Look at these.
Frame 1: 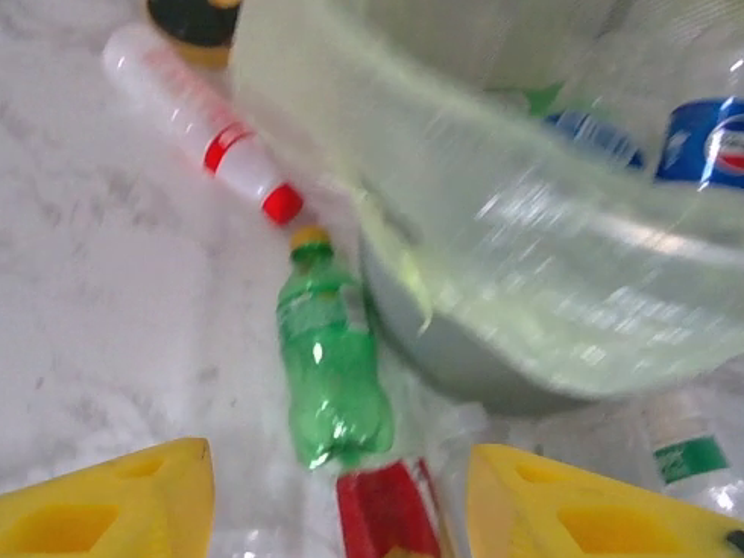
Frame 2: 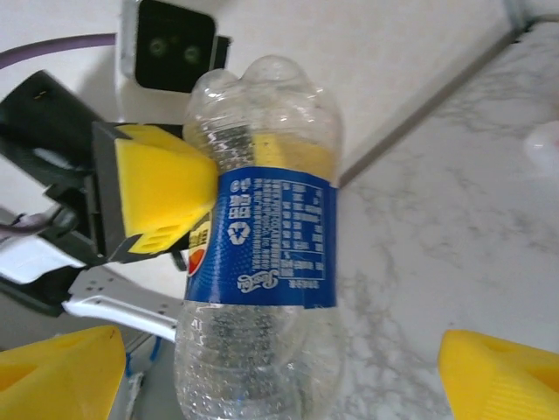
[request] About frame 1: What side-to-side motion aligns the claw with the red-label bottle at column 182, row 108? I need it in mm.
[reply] left by 121
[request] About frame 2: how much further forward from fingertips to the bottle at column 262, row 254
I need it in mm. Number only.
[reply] 22
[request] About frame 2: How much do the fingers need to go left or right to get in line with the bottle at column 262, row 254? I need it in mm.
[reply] left by 6
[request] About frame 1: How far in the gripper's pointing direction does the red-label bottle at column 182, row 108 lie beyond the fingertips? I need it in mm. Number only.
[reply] 382
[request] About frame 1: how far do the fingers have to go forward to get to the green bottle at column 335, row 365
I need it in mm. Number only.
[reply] 222
